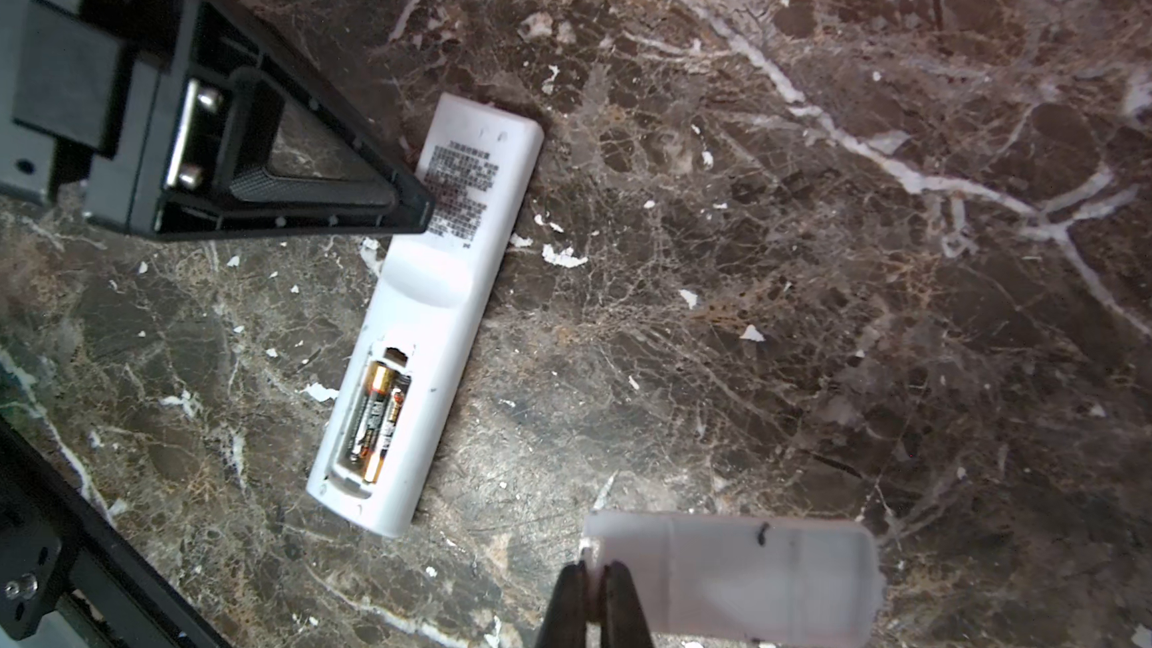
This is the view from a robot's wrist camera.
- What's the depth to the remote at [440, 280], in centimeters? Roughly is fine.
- 19 cm.
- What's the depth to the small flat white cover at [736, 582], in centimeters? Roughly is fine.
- 9 cm.
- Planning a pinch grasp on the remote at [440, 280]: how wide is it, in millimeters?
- 52 mm.
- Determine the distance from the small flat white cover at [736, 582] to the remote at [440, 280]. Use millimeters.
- 154 mm.
